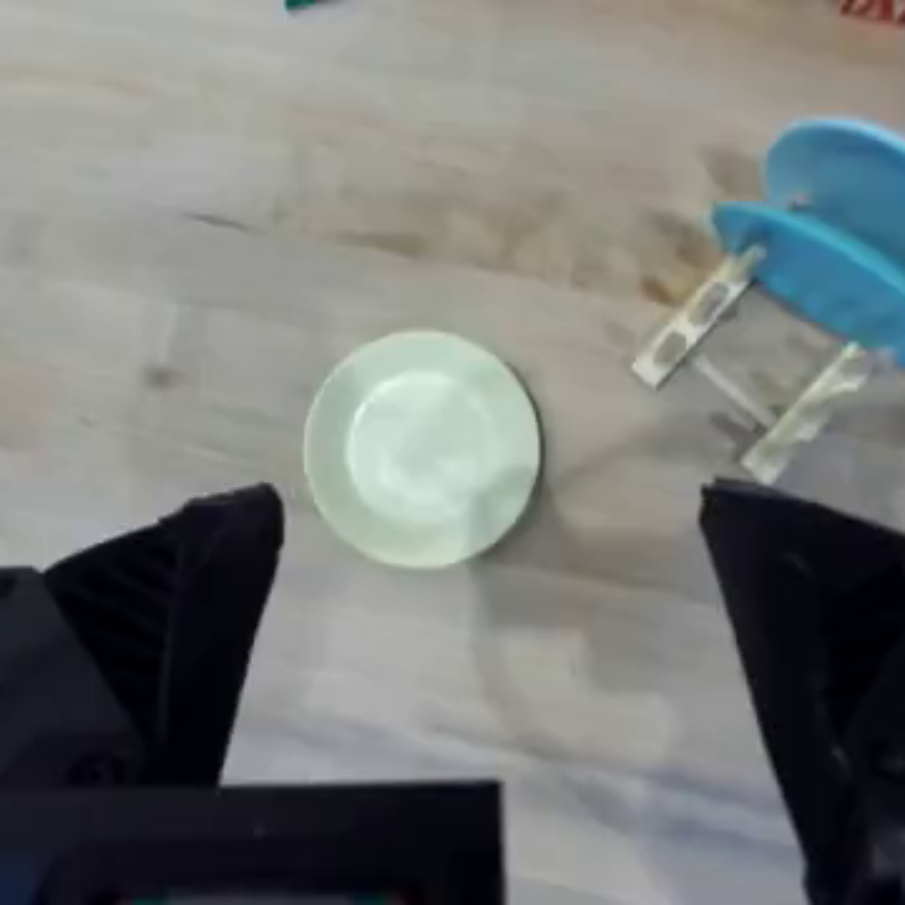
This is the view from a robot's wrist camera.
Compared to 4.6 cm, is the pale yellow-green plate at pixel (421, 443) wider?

Yes

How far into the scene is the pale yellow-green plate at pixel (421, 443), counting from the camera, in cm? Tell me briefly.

The camera sees the pale yellow-green plate at pixel (421, 443) at a depth of 44.4 cm.

